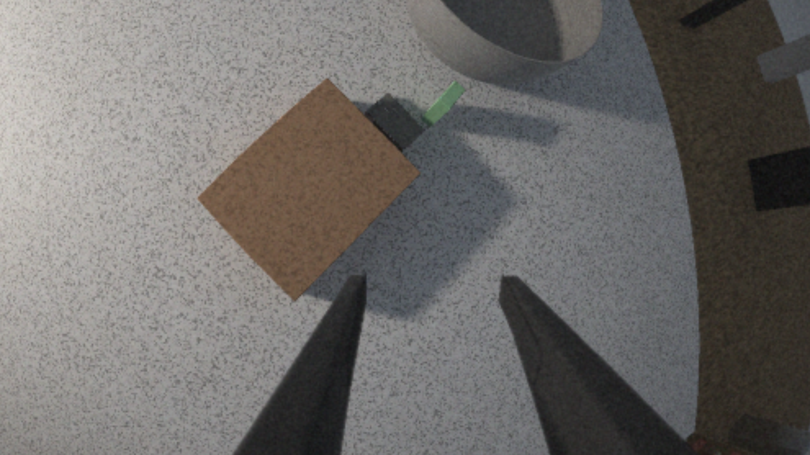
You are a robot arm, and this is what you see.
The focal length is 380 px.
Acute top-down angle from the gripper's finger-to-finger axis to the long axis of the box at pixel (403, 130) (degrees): 44°
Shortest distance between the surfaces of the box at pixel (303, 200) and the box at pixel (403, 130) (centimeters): 1.6 centimeters
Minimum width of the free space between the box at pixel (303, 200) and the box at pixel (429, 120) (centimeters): 5.6 centimeters
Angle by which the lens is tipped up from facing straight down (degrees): 14°
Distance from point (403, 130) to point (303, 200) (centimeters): 12.2 centimeters
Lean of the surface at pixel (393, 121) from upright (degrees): 89°
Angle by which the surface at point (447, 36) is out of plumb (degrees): 4°
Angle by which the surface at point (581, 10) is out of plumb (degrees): 4°
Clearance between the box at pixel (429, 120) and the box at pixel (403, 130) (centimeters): 0.9 centimeters
